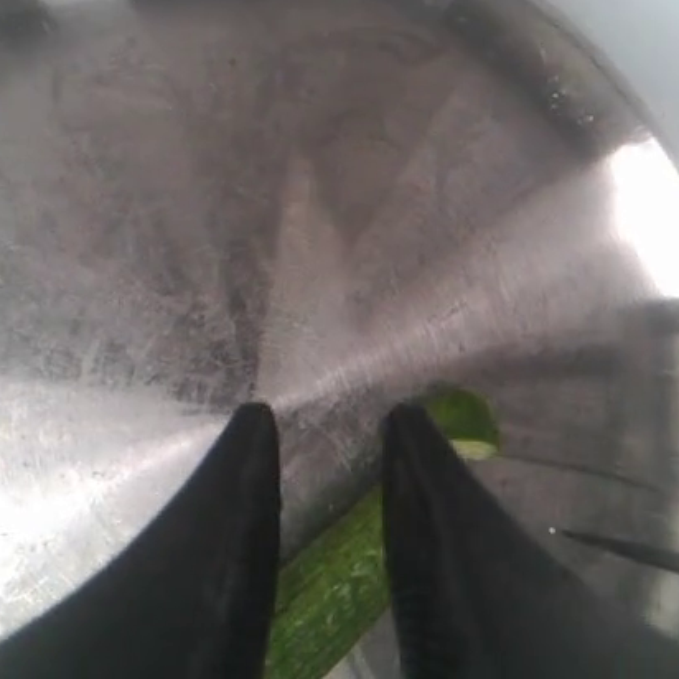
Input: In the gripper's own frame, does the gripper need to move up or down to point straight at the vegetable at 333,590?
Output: down
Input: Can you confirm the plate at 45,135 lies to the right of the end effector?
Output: no
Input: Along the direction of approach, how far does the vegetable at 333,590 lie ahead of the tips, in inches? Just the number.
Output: 1.9
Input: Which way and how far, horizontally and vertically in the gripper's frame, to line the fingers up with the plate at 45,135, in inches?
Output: left: 2.8 and up: 1.0
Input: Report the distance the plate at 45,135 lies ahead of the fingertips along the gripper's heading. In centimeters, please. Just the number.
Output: 10.0
